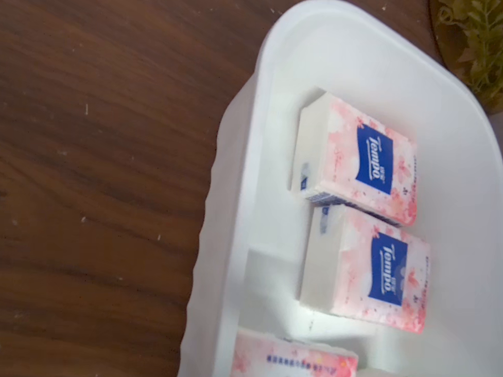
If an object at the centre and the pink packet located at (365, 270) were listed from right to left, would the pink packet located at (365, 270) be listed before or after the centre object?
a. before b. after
a
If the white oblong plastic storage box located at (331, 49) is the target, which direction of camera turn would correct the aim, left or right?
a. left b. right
b
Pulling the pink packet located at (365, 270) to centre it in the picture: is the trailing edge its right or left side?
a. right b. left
a
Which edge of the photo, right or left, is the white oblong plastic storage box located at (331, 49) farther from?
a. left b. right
a
